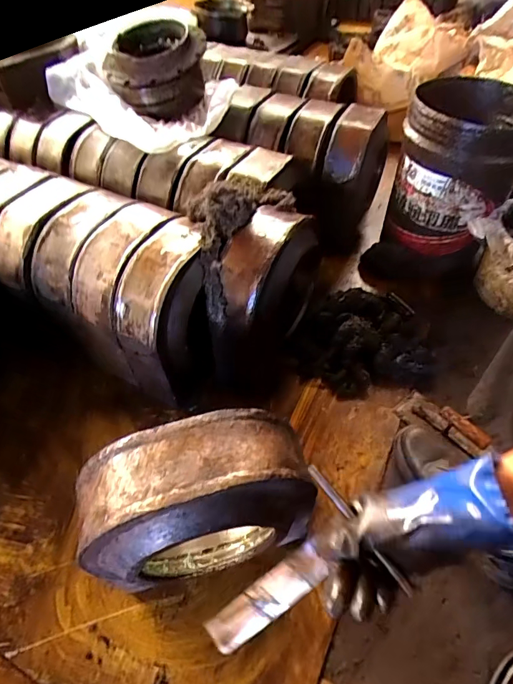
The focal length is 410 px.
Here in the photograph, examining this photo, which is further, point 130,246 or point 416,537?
point 130,246

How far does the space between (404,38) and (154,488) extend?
2.094 metres

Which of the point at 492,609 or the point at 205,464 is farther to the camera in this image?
the point at 492,609

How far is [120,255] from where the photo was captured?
686 millimetres

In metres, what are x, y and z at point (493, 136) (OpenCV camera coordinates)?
(0.477, -0.413, 0.825)

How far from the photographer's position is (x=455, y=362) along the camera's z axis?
34.90 inches

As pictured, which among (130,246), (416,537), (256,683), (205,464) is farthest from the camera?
(130,246)

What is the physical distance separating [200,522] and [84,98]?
1048 millimetres

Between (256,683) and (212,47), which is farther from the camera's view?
(212,47)

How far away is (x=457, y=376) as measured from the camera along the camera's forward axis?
86.6cm

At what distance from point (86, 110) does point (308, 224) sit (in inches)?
26.53

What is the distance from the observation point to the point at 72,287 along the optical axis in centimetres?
71.3

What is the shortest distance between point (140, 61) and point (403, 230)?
74.9cm

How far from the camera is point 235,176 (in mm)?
820

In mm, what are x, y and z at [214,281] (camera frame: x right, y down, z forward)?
(-69, -100, 677)

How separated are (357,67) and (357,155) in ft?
1.904

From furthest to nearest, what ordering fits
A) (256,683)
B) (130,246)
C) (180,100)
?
(180,100), (130,246), (256,683)

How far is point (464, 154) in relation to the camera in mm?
855

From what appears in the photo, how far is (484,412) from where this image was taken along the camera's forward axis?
0.599 meters

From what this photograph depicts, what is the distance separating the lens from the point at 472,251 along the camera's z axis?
3.555ft

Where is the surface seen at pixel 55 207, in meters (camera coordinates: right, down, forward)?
(-0.374, -0.251, 0.765)

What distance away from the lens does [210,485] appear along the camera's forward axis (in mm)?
422

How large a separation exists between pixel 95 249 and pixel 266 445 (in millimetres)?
459
